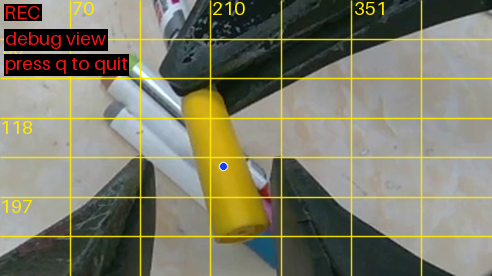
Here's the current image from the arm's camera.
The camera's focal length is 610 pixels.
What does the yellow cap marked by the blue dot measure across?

approximately 0.011 meters

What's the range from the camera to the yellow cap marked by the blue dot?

approximately 0.135 meters

